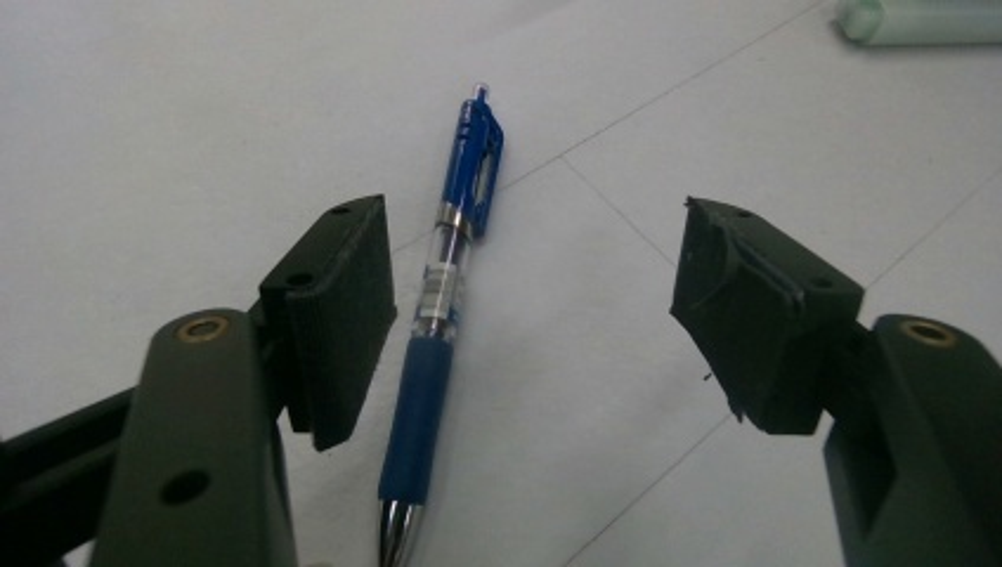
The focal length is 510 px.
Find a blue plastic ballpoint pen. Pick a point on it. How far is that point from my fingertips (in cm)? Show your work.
Where the fingertips would meet: at (523, 261), depth ≈ 10.8 cm
Blue plastic ballpoint pen: at (462, 223), depth ≈ 14.8 cm
Forward = object depth - fingertip depth = 14.8 - 10.8 = 4.0 cm
Right of the fingertips ≈ -1.6 cm
Down from the fingertips ≈ -1.3 cm
Straight-line distance = √(forward² + right² + down²) = √(4.0² + (-1.6)² + (-1.3)²) = 4.5 cm
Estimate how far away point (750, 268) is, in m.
0.083
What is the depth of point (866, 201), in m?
0.162
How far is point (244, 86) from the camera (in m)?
0.186
